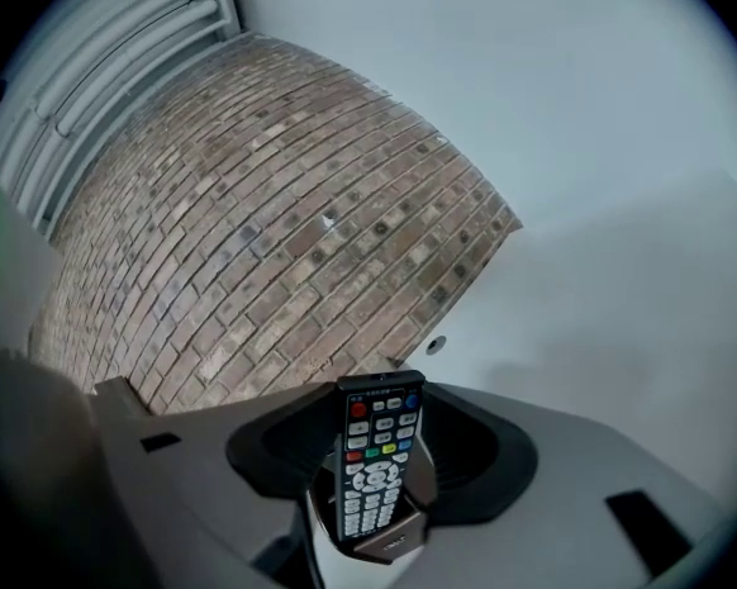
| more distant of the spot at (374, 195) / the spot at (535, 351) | The spot at (374, 195). |
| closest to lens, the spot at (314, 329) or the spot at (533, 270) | The spot at (533, 270). |
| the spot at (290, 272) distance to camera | 45.9 cm. |
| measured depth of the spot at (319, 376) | 45.6 cm. |
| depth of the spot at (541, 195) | 44.0 cm. |
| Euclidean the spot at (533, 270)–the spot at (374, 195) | 43.8 cm. |
